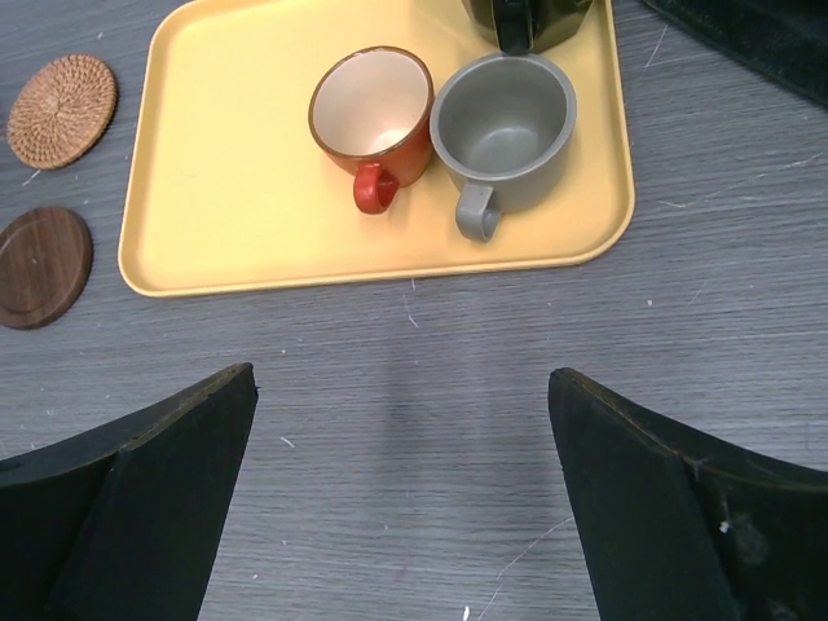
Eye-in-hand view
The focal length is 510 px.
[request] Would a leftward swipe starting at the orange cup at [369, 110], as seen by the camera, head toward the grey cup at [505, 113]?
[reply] No
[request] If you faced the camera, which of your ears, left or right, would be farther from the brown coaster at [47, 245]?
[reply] Left
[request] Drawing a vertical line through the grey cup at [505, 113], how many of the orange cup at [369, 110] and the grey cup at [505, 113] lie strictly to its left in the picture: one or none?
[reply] One
